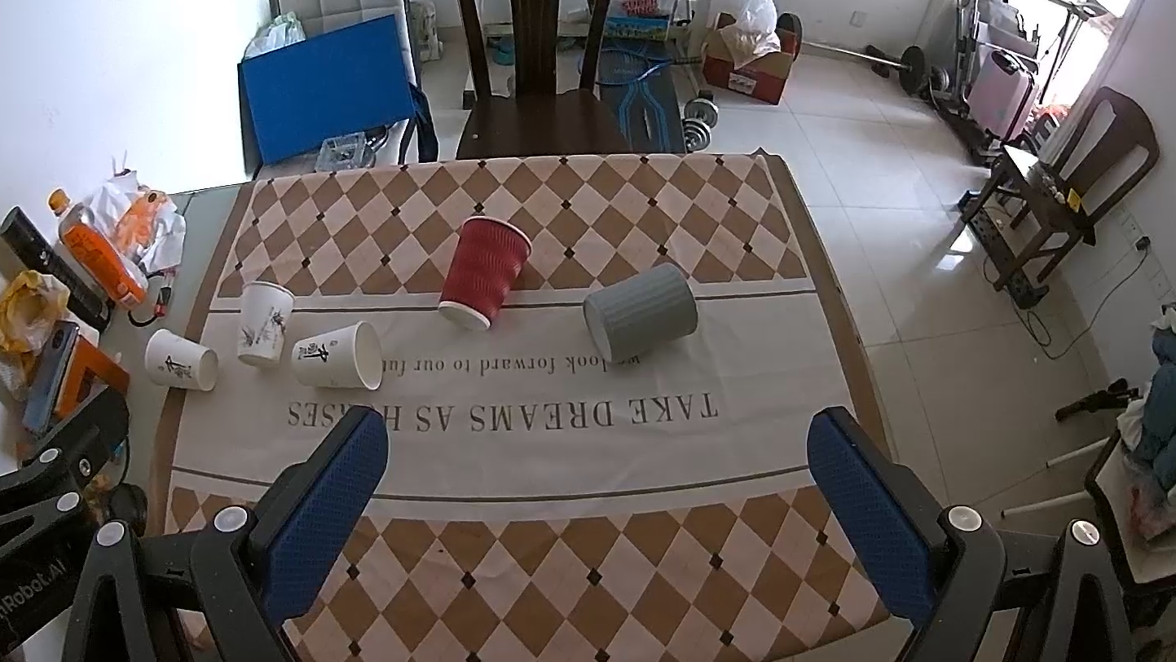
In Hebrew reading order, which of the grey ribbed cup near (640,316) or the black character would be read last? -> The black character
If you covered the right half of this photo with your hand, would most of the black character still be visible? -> Yes
